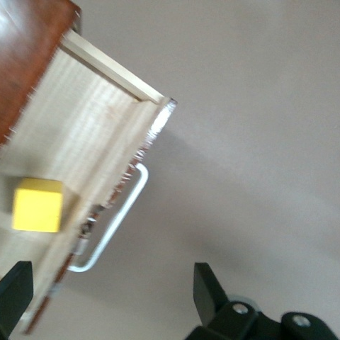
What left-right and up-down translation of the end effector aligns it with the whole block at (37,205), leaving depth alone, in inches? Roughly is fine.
4 to the left, then 0 up
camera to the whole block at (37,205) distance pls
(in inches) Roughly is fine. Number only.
13
